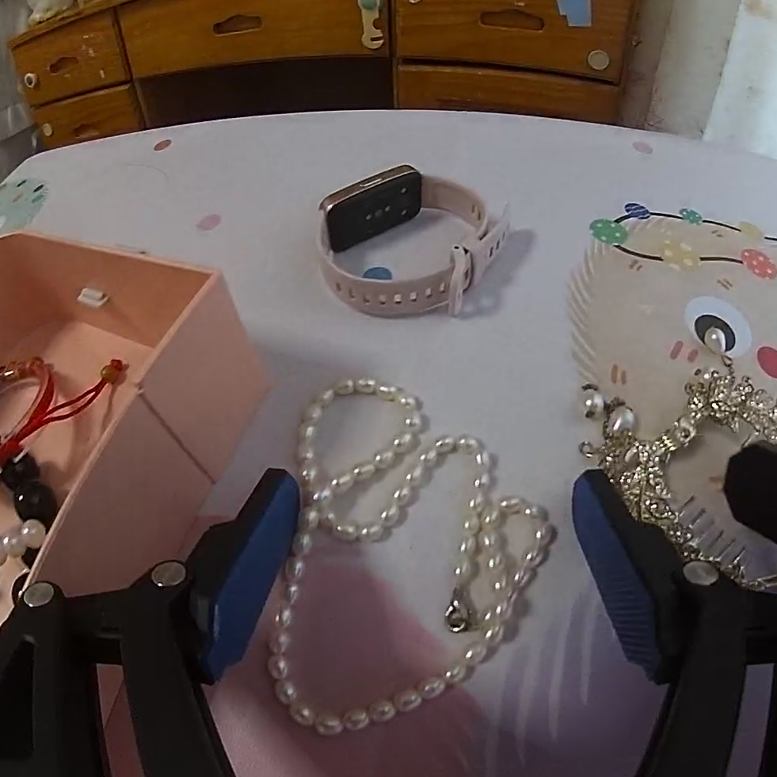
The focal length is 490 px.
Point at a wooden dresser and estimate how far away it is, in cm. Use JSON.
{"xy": [491, 24], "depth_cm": 57.8}
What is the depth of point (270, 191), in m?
0.217
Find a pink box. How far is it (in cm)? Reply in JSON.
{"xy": [135, 467], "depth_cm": 9.1}
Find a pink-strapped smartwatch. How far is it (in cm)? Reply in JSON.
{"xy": [386, 199], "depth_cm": 18.2}
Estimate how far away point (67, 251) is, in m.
0.124
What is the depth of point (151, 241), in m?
0.196
